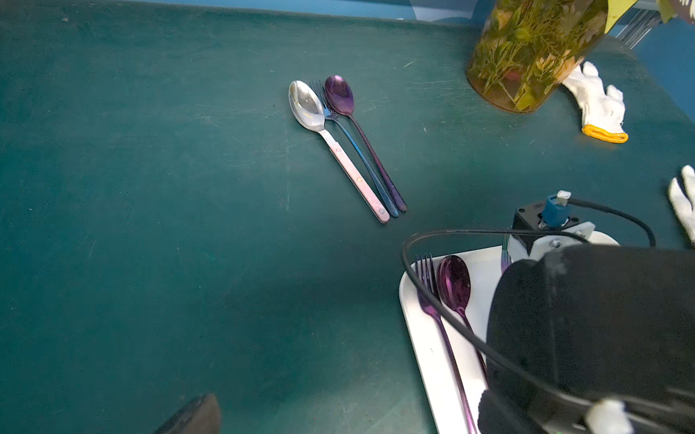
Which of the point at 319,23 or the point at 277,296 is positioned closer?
the point at 277,296

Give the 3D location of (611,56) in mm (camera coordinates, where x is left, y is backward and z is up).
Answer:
(-540, -577, 305)

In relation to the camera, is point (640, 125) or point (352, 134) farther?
point (640, 125)

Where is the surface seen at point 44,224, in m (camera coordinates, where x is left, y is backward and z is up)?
(0.281, -0.253, -0.007)

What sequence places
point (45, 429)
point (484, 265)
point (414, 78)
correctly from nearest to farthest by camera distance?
point (45, 429) → point (484, 265) → point (414, 78)

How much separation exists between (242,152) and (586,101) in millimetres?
545

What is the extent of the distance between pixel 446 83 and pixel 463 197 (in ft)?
0.667

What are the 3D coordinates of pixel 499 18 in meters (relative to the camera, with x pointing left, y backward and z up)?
(-0.210, -0.392, 0.254)

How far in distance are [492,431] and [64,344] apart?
0.305m

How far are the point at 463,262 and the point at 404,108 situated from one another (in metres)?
0.230

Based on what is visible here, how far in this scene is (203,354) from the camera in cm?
22.1

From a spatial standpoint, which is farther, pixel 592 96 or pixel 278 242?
pixel 592 96

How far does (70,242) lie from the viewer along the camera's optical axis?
0.248 meters

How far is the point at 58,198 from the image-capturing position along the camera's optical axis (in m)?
0.266

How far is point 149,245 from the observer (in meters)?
0.257

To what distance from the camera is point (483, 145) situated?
0.393m

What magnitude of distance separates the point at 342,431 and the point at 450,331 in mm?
131

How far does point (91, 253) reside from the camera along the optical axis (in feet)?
0.807

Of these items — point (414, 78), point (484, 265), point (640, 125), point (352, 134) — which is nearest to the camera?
point (484, 265)

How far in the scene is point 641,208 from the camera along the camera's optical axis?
0.386 meters

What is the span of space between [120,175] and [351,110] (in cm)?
27.2

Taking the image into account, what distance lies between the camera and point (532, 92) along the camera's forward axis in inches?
16.38

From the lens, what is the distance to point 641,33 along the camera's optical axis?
0.608 m
